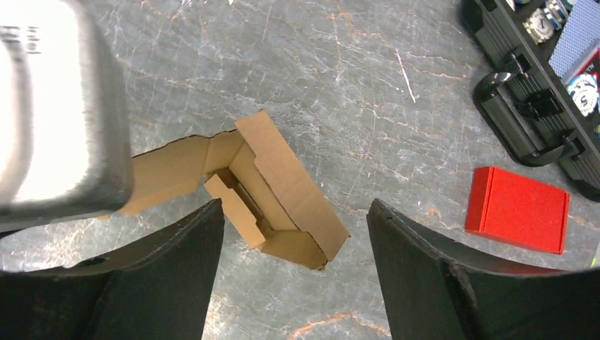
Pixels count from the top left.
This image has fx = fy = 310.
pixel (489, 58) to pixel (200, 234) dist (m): 0.45
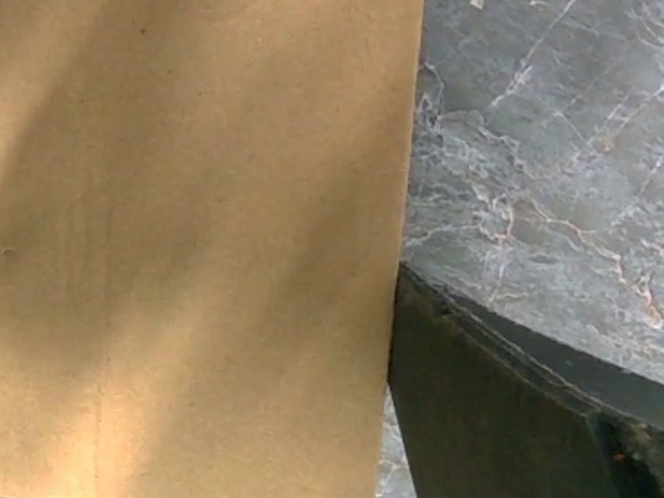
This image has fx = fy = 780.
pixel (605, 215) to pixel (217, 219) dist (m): 0.10
